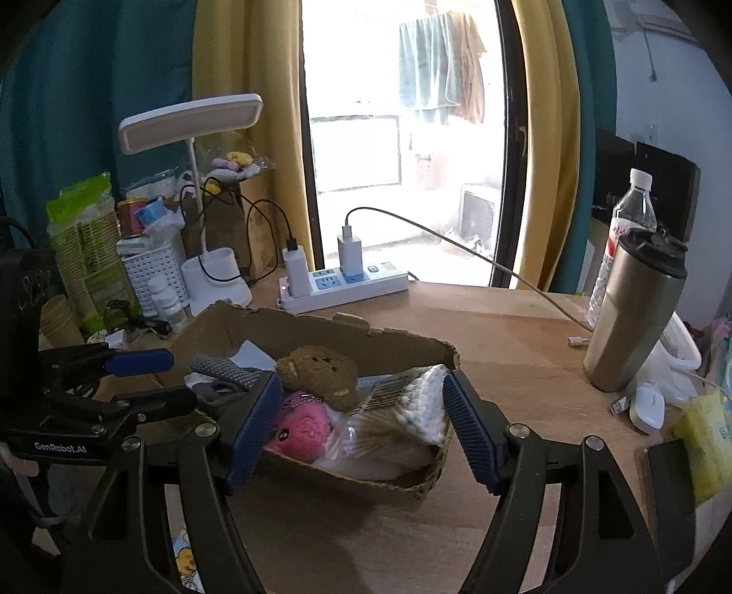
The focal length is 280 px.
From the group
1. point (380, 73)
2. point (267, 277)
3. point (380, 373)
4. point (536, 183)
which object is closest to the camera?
point (380, 373)

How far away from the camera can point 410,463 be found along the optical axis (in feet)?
0.561

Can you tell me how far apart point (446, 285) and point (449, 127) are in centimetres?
137.0

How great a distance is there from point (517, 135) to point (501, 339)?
96.6 cm

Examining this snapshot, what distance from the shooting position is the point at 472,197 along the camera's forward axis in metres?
1.630

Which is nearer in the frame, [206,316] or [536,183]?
[206,316]

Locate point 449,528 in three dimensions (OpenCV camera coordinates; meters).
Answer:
(0.063, 0.166, 0.145)

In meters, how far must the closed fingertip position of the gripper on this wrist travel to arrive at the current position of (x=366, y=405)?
0.076

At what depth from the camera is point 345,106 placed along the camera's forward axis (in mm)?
1537

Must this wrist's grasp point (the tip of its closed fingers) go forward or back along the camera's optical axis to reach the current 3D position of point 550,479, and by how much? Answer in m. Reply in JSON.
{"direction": "back", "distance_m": 0.072}

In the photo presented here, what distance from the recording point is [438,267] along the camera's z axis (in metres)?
1.930

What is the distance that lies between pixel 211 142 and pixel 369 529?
0.618 metres

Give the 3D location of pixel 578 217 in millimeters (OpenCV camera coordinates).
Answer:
(745, -281, 727)

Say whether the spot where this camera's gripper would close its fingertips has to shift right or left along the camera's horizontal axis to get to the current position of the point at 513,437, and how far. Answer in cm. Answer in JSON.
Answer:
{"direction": "right", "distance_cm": 4.5}

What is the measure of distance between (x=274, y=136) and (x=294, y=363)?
0.433m

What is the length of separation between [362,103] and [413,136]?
40.6cm

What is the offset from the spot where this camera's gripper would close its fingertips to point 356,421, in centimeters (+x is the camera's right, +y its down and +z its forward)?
(-0.5, 5.2, 5.9)

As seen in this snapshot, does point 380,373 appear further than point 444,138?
No

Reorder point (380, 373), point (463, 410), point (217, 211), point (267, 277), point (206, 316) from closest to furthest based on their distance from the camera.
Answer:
point (463, 410), point (380, 373), point (206, 316), point (217, 211), point (267, 277)

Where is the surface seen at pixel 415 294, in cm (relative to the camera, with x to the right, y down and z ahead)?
(8.0, -0.6, 41.5)

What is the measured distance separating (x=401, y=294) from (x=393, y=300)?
0.075 ft

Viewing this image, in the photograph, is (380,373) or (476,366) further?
(476,366)

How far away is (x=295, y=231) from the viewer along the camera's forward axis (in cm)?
55.4

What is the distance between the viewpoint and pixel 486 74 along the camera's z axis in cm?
104.2

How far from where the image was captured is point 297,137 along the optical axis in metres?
0.467

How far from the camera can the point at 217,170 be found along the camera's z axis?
1.340 ft

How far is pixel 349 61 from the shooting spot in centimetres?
130.3
